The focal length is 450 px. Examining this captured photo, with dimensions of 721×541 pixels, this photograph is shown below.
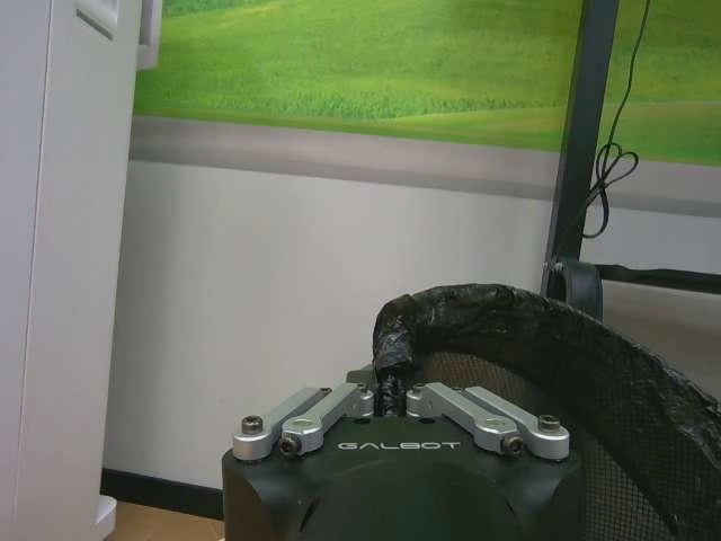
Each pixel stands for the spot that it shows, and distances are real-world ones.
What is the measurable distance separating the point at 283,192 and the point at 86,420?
484 millimetres

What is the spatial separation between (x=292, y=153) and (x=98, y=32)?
0.345 metres

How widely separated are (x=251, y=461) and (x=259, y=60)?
0.835 m

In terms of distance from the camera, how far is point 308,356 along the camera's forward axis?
843 millimetres

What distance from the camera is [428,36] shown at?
2.576ft

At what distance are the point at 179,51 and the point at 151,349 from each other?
57.9 cm

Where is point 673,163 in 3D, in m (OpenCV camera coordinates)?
(0.532, -0.191, 0.749)

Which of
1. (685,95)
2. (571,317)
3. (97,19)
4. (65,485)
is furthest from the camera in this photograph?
(685,95)

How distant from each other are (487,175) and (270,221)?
0.403 meters

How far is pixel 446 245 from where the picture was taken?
2.632ft

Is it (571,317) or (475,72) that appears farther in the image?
(475,72)

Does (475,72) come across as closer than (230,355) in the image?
Yes

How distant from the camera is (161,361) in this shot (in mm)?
877

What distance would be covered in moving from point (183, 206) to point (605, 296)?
0.794 metres

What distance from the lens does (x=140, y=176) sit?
86.0cm

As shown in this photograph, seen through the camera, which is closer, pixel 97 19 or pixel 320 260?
pixel 97 19

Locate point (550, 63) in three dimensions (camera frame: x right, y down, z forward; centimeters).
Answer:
(32.8, -36.8, 76.4)

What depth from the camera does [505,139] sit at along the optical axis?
30.69 inches

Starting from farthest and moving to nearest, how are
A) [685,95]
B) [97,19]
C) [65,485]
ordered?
[685,95] → [65,485] → [97,19]

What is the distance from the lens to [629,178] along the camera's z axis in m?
0.759

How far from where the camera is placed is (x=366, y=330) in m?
0.823

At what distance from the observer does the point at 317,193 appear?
2.701ft

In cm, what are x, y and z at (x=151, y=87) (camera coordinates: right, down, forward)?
(-40.2, -36.2, 84.8)
